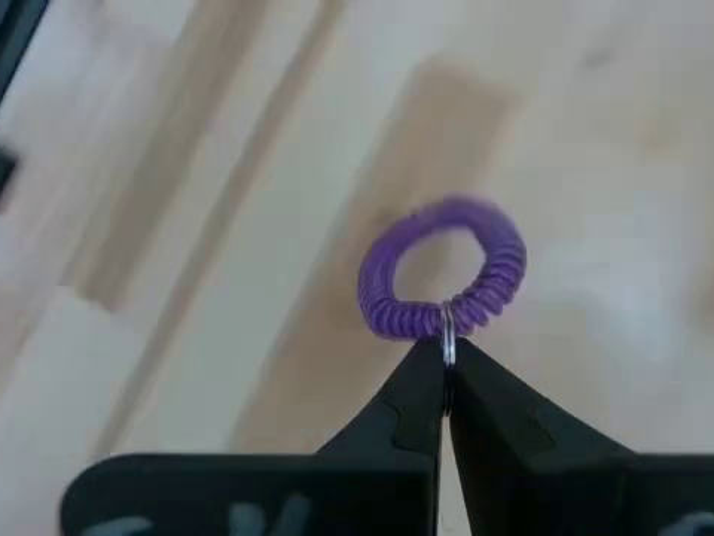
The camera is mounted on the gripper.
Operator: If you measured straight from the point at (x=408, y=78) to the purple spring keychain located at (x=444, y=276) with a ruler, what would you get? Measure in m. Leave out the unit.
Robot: 0.071
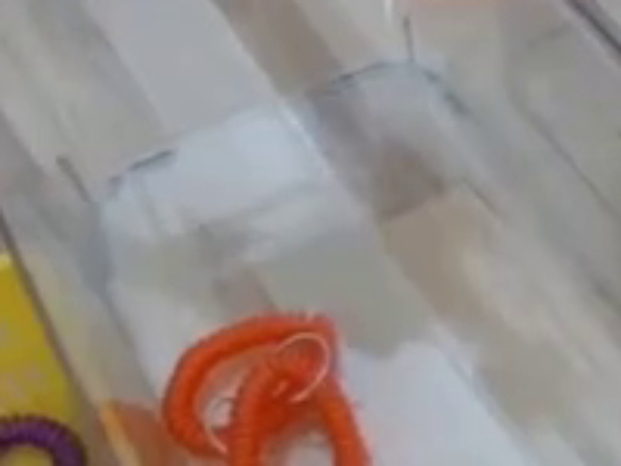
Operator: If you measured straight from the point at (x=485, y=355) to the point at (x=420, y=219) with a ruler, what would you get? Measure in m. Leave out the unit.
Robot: 0.060
